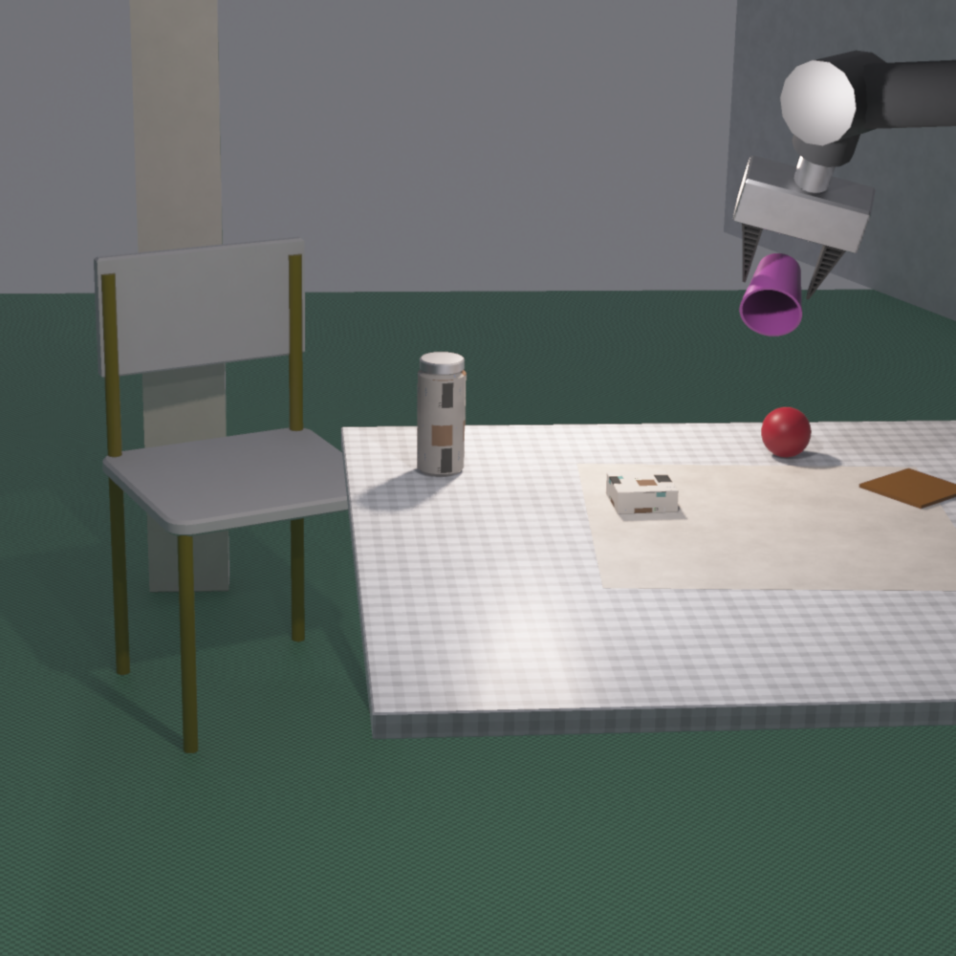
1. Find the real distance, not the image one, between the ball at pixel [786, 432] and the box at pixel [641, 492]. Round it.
0.3 m
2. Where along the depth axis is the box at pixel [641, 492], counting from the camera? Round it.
2.7 m
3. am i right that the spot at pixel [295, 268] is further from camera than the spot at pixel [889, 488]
yep
